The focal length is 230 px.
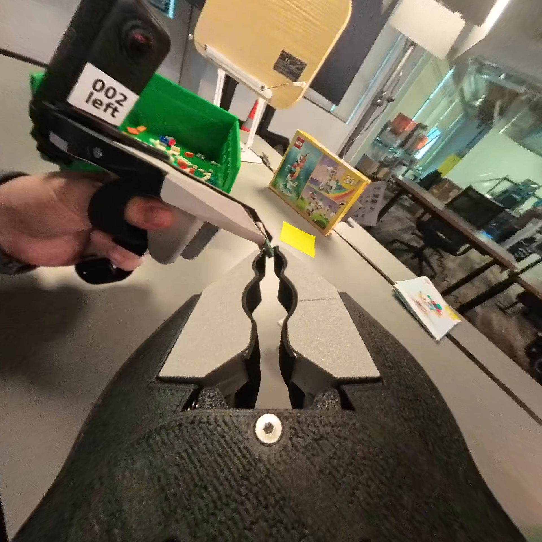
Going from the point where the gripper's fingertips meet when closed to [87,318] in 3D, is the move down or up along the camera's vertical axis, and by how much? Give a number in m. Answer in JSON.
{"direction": "down", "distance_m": 0.054}

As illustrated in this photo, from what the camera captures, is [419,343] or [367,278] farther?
[367,278]

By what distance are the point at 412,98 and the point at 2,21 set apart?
613.5cm

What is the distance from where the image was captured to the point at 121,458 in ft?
0.150

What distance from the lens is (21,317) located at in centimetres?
17.1

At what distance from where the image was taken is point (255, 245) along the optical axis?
0.378 m

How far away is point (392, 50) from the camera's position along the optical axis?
397.1 cm

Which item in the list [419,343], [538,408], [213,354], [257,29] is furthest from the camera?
[257,29]

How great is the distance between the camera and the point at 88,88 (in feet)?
0.503

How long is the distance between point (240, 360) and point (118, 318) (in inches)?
7.22

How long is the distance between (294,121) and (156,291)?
173.46 inches

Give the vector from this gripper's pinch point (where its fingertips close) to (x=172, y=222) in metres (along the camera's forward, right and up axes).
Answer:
(-0.013, -0.061, 0.016)

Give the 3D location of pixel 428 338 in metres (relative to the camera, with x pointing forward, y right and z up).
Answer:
(0.430, 0.298, -0.127)

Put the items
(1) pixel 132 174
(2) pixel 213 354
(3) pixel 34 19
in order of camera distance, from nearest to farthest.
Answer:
1. (2) pixel 213 354
2. (1) pixel 132 174
3. (3) pixel 34 19

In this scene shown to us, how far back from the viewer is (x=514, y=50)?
3263mm

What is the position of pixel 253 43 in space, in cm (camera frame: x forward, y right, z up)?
(52.4, -4.1, 52.5)

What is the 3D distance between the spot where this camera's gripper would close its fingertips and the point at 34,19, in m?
2.786

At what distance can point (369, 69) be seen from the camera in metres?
4.042

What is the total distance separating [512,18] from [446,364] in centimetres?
563.8

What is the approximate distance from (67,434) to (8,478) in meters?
0.026

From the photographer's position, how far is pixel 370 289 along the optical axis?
1.501ft

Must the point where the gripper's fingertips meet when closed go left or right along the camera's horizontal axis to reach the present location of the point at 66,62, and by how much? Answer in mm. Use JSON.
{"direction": "left", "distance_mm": 127}

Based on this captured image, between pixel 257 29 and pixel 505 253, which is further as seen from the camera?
pixel 505 253

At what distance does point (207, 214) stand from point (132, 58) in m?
0.128

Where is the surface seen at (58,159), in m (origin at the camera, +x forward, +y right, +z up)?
(0.179, -0.168, 0.088)

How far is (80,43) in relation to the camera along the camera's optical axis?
0.138 metres

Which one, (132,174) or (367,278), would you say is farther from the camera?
(367,278)
